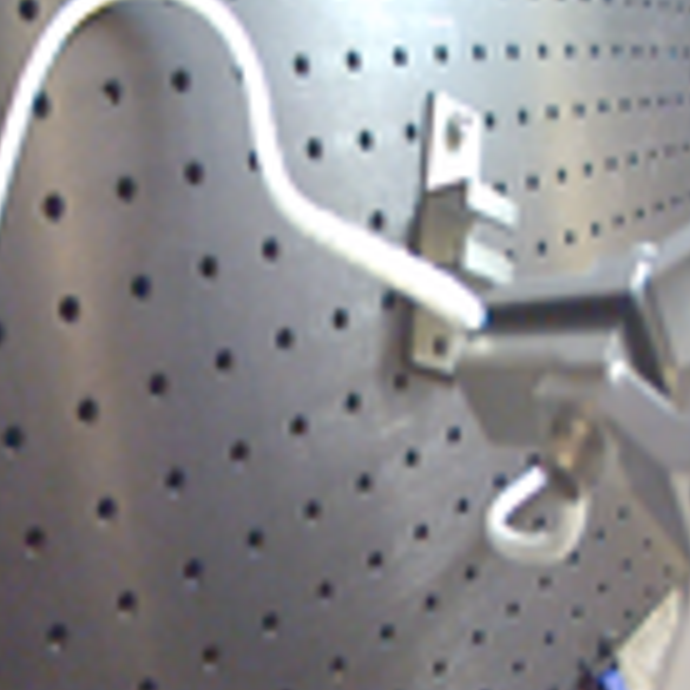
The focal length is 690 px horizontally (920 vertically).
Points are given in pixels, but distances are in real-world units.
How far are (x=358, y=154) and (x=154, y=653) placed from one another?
0.522 feet

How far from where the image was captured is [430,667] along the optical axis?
0.943ft

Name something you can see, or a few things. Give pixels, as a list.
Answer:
- cable [345,239]

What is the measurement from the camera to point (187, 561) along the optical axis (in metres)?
0.23

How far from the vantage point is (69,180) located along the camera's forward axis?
20.3 centimetres

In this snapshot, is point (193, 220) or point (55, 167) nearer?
point (55, 167)

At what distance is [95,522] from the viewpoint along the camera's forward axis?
207mm

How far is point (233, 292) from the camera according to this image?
237 mm

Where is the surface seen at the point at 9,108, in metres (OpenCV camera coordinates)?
(-0.103, -0.055, 0.192)

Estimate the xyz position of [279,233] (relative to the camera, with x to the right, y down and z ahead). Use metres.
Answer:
(-0.024, -0.030, 0.247)

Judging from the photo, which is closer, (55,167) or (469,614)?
(55,167)

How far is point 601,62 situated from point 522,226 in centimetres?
11.0

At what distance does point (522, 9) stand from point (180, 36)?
185 millimetres

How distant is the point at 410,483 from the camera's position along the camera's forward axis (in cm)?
28.2

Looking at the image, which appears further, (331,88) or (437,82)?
(437,82)

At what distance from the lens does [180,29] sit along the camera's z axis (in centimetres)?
22.5

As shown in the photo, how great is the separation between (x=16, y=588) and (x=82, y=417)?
0.164 ft

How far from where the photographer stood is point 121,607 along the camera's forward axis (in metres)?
0.22
